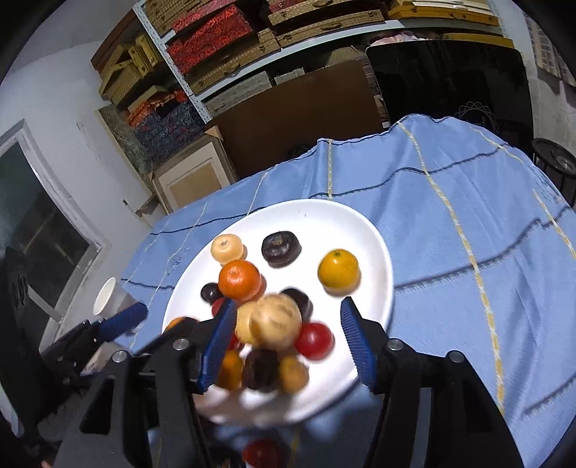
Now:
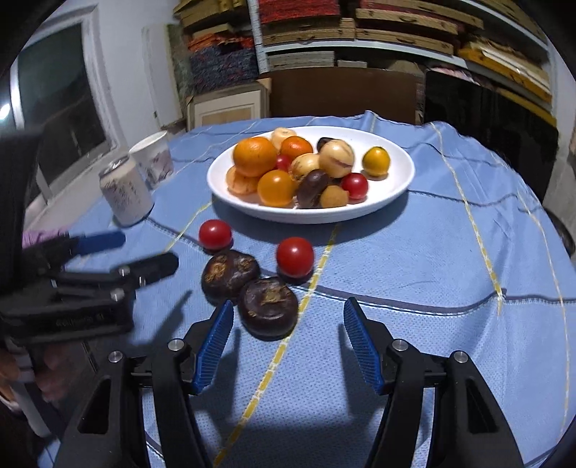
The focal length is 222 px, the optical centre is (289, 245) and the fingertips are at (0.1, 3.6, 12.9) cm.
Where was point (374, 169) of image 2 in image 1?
[338, 286]
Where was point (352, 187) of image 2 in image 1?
[310, 347]
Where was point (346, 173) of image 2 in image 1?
[297, 332]
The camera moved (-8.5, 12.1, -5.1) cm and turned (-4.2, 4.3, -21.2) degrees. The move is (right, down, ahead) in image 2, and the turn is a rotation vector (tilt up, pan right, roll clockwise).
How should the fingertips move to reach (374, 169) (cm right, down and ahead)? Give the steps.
In image 1: (338, 286)
Lens distortion: too large to triangulate
Depth ≈ 23.7 cm
Right of the camera ≈ 10.0 cm
Down from the camera ≈ -8.9 cm
Offset = (right, down, depth) − fingertips = (10.0, -8.9, 23.7) − (0.1, 3.6, 12.9) = (9.9, -12.5, 10.8) cm
Between the fingers? no
